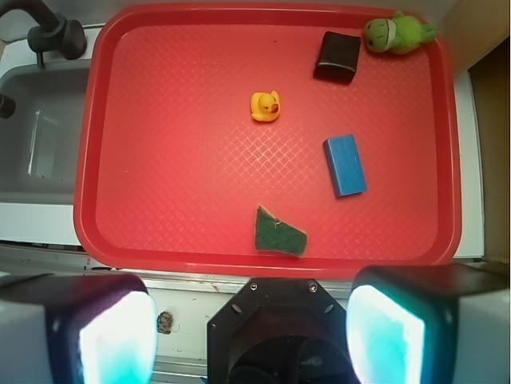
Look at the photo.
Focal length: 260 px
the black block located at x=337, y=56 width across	4.0 centimetres
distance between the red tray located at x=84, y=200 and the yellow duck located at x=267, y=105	21.8 centimetres
